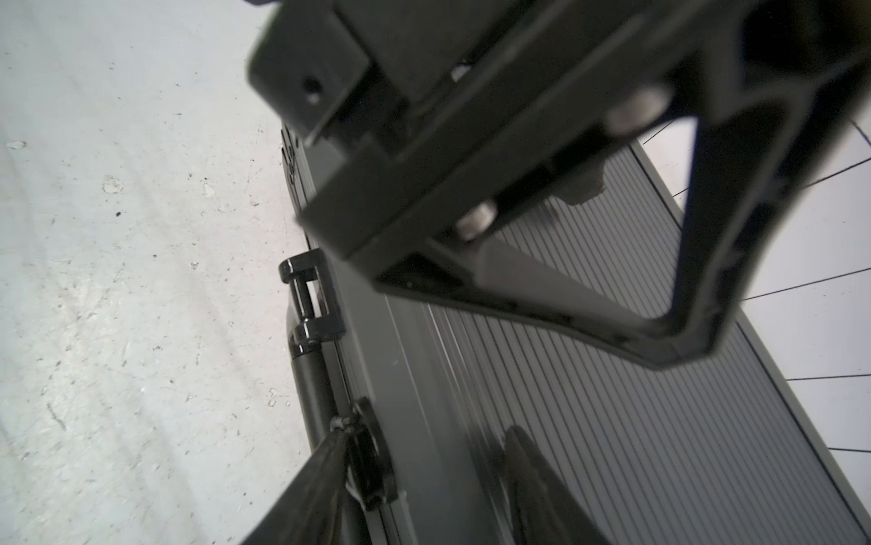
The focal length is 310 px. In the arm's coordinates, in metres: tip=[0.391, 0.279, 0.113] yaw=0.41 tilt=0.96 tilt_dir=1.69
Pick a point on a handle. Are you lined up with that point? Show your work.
Handle: pixel (308, 382)
Going straight down, the gripper lands at: (442, 449)
Gap right in the image ~ -0.040 m
Gap up in the image ~ 0.022 m
Image right, in the arm's axes = (cos(yaw), sin(yaw)) = (cos(0.41), sin(0.41)) = (0.917, 0.399)
Image up, in the arm's axes = (-sin(yaw), cos(yaw)) = (-0.399, 0.917)
Move = gap right * image right + gap up * image up = -0.040 * (0.917, 0.399) + 0.022 * (-0.399, 0.917) = (-0.045, 0.004) m
Goal = tip + move = (0.391, 0.279) + (-0.045, 0.004) = (0.346, 0.283) m
Distance to move = sqrt((-0.045)**2 + 0.004**2) = 0.045 m
Lined up (within 0.02 m)? 0.045 >= 0.02, so no
